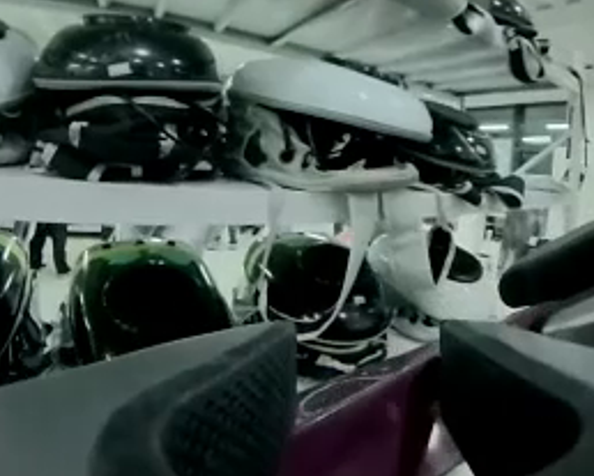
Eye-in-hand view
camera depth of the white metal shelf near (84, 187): 39.6 centimeters
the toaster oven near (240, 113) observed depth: not visible
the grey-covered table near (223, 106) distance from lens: not in view
